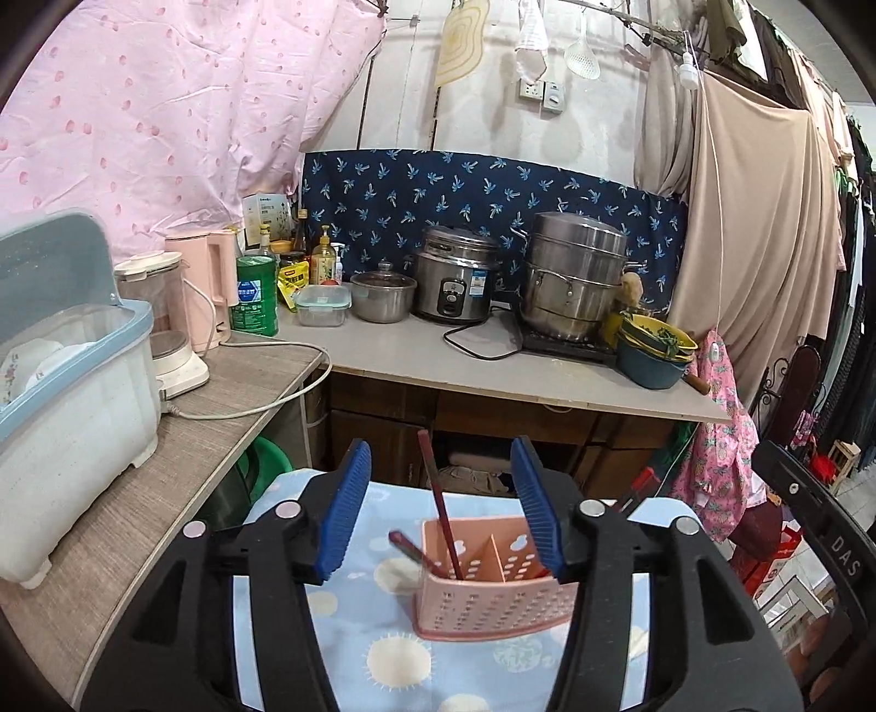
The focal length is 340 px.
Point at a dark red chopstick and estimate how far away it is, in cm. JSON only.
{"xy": [445, 530], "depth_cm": 23.9}
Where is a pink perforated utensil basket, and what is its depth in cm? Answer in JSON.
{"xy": [500, 599], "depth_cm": 20.7}
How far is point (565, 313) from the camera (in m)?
0.829
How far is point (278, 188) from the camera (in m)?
0.994
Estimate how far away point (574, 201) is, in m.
1.014
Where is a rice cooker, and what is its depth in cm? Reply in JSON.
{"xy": [457, 263], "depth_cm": 88.7}
